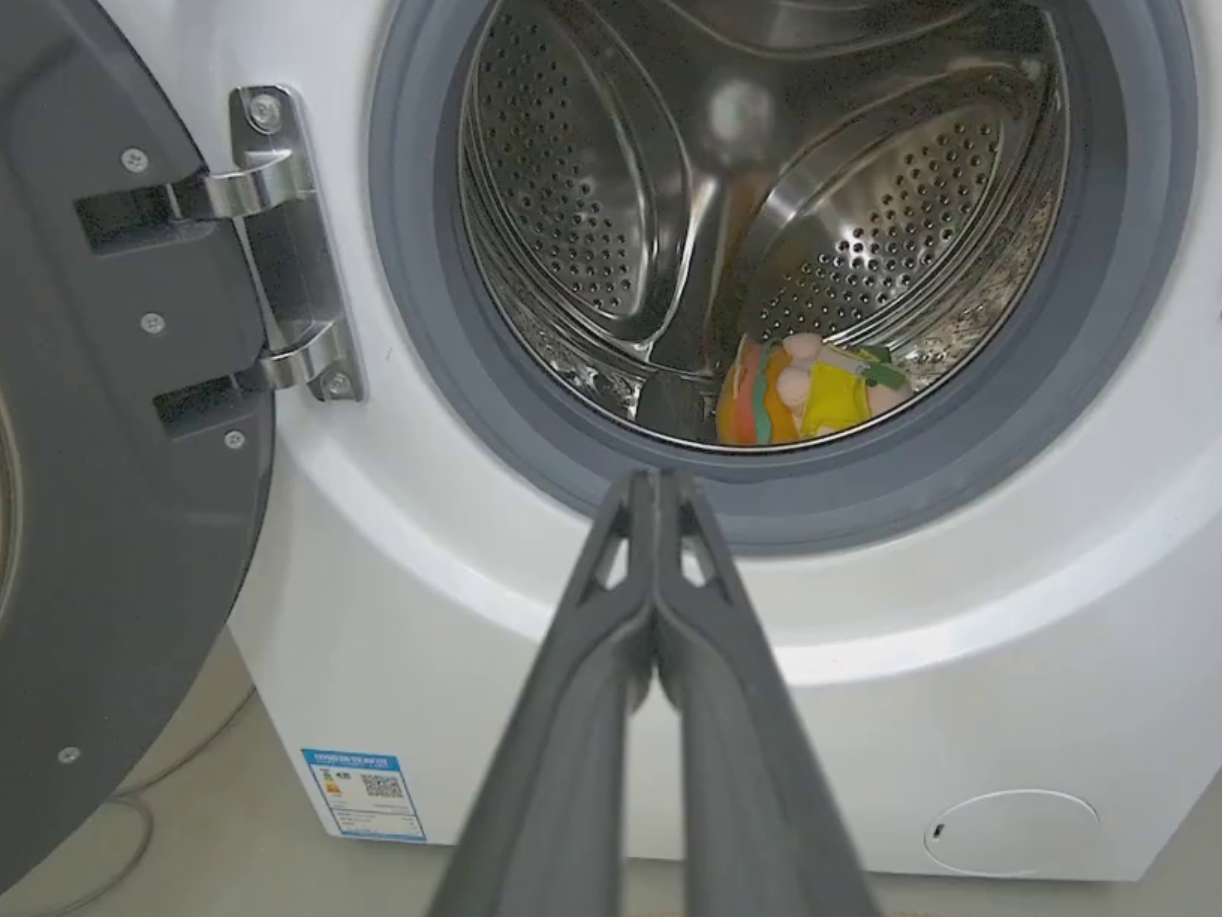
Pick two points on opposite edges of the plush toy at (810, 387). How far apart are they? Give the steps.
Physical span ≈ 15.1 cm
Edges: (722, 394), (907, 380)
Apparent span = sqrt((907 - 722)^2 + (394 - 380)^2) = 186 px
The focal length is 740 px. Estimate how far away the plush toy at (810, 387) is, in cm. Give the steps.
Distance from the camera = focal length * physical span / apparent span = 740 * 15.1 / 186 = 60.1 cm
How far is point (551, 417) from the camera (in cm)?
41.2
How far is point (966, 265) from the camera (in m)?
0.69
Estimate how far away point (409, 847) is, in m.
0.58
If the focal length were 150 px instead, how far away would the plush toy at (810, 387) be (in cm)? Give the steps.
Distance from the camera = focal length * physical span / apparent span = 150 * 15.1 / 186 = 12.2 cm
